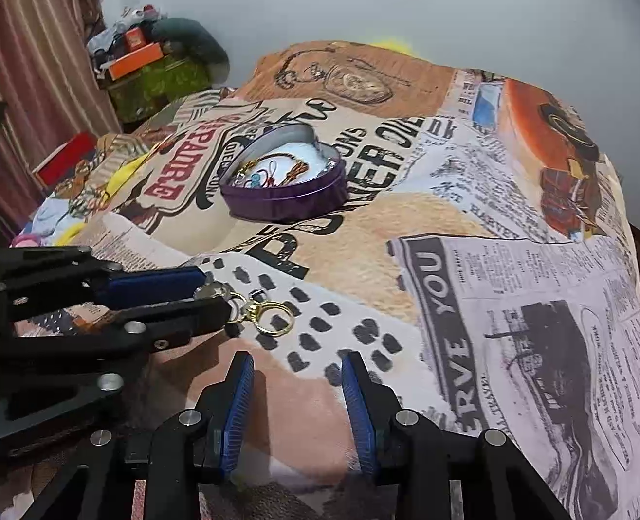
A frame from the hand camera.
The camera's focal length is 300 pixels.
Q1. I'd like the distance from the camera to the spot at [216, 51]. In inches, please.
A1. approx. 50.3 in

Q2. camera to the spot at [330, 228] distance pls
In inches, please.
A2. approx. 7.3 in

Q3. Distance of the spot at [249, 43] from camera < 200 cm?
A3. yes

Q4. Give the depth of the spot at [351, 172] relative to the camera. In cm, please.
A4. approx. 26.8 cm

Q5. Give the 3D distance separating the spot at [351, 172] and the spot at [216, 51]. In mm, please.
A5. approx. 1570 mm

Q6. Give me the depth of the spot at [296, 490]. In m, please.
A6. approx. 0.085 m

